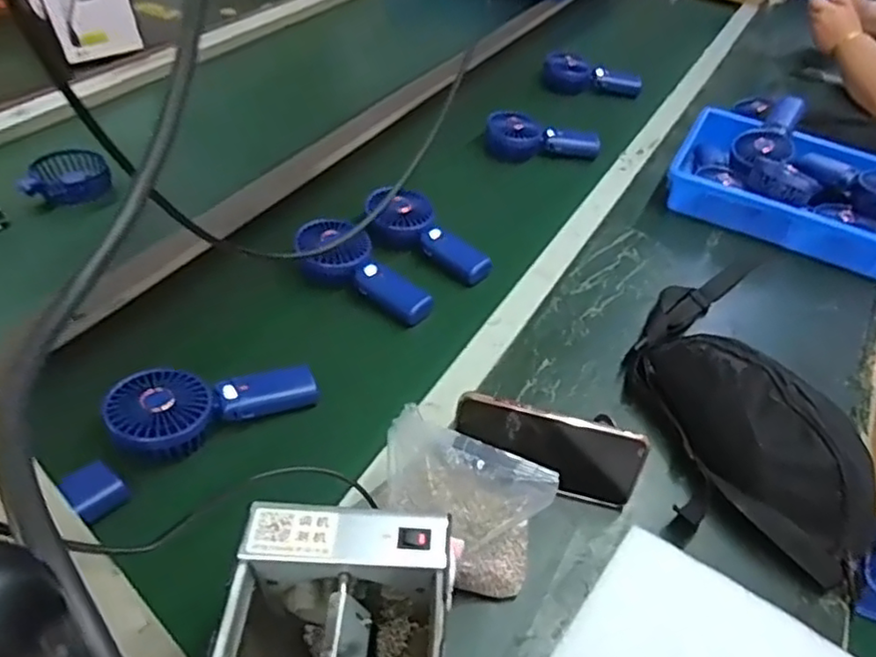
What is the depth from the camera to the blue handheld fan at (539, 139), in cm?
101.3
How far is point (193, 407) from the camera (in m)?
0.586
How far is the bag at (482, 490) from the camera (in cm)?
52.2
